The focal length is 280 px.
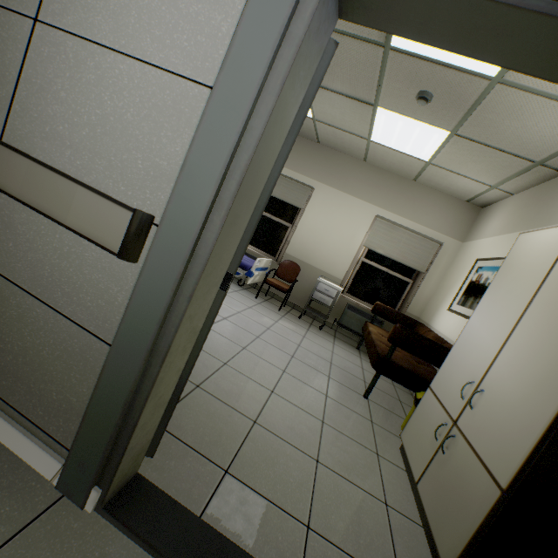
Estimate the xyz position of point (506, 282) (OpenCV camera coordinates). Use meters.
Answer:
(1.72, 0.03, 2.11)

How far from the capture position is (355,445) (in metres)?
2.29

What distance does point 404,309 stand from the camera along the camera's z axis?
547cm

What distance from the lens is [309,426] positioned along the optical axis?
88.7 inches

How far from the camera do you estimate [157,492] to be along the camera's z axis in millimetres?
1241

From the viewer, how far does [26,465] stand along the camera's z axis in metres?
1.14

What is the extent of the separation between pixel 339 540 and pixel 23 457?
5.03ft

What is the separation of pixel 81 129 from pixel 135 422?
1.11 meters

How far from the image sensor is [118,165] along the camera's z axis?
3.32 ft

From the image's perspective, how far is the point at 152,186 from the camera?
3.22ft

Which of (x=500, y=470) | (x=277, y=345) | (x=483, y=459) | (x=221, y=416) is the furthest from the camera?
(x=277, y=345)

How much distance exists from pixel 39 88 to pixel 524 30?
1624 millimetres

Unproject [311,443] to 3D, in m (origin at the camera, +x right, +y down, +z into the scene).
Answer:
(0.24, 1.22, 2.07)

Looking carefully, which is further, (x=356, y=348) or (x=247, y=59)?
(x=356, y=348)

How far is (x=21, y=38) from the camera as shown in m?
1.08

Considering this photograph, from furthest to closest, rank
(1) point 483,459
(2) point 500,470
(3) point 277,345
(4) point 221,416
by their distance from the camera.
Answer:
1. (3) point 277,345
2. (4) point 221,416
3. (1) point 483,459
4. (2) point 500,470

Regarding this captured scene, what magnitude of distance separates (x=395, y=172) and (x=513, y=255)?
3.64 metres

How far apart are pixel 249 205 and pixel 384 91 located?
320cm

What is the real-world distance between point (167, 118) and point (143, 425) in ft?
3.77

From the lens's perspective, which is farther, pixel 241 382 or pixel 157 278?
pixel 241 382

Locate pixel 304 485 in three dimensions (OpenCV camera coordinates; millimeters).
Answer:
(155, 1241, 1680)

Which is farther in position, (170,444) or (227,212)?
(170,444)

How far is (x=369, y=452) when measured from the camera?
7.49 feet
